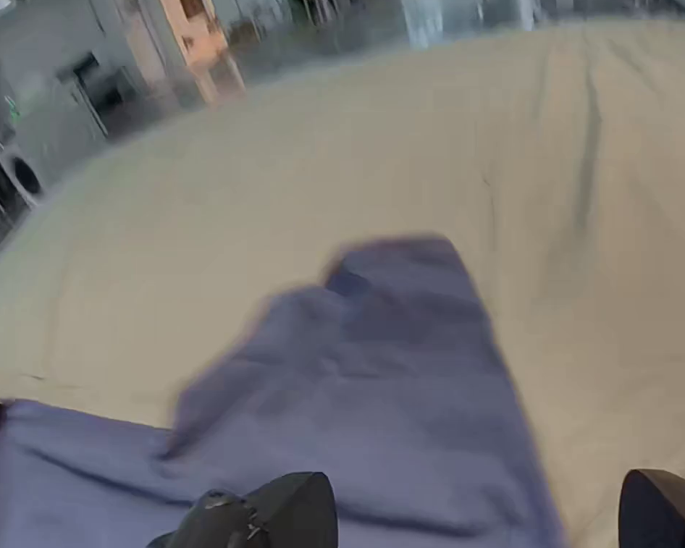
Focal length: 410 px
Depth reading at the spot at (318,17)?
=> around 4907 millimetres
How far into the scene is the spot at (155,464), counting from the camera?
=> around 223 millimetres
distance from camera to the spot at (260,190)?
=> around 440 millimetres
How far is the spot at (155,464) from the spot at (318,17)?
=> around 5853 millimetres
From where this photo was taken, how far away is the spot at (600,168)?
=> around 263 millimetres
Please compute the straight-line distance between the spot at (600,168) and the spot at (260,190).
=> around 333 millimetres
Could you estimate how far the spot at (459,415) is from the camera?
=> around 172 millimetres
